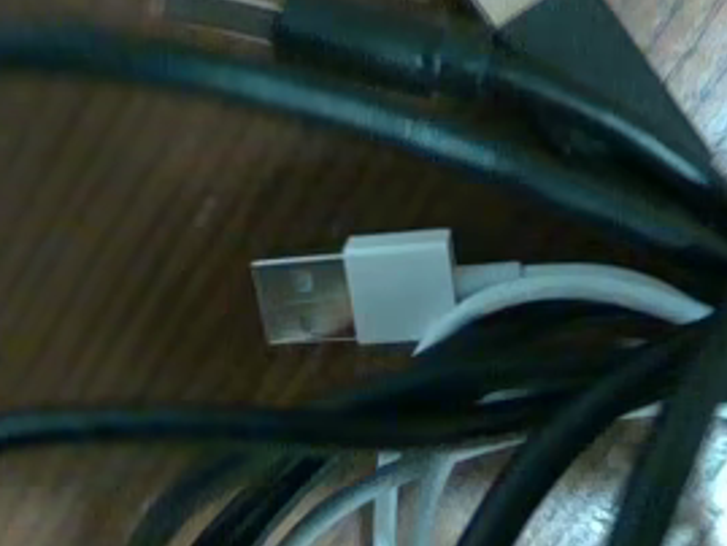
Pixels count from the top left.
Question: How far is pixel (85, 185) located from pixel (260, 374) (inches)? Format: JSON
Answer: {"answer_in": 1.4}

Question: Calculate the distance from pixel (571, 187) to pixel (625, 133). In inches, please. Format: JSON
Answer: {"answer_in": 0.3}

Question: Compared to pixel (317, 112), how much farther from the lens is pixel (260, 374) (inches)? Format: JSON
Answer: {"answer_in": 0.8}

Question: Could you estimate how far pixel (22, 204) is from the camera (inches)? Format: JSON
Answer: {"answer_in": 4.6}

